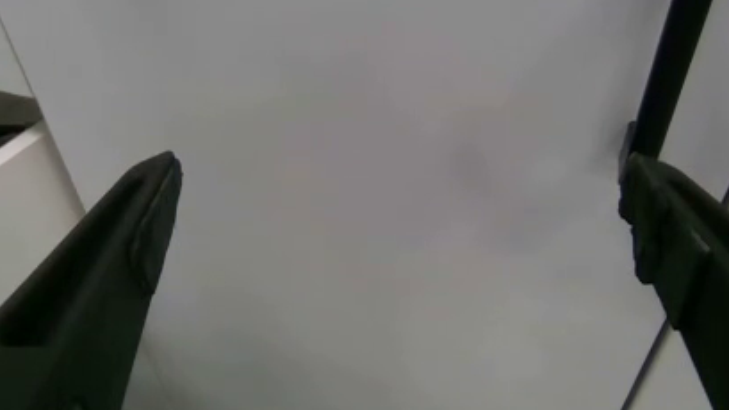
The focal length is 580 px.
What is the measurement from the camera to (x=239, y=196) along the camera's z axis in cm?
35.8

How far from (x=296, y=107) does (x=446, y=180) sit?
3.32 inches

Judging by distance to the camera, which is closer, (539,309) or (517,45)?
(517,45)

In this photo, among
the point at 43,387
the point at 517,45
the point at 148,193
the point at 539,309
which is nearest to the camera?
the point at 43,387

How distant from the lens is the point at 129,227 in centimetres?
9.6

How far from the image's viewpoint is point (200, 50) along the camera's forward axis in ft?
0.964

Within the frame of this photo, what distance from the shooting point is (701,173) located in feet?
0.782

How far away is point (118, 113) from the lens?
1.150 ft

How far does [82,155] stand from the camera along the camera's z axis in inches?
15.45

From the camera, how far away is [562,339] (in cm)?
32.9

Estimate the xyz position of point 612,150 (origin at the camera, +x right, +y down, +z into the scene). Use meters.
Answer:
(0.106, -0.024, 0.248)

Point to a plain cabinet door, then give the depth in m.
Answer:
(368, 170), 0.304 m

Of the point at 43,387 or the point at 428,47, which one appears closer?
the point at 43,387

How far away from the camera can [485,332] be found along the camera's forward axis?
1.152 feet

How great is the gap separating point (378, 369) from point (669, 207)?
0.341 metres

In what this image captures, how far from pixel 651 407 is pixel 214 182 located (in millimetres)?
287

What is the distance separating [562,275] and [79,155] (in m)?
0.319

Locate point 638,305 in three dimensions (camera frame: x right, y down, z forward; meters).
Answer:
(0.138, 0.050, 0.293)
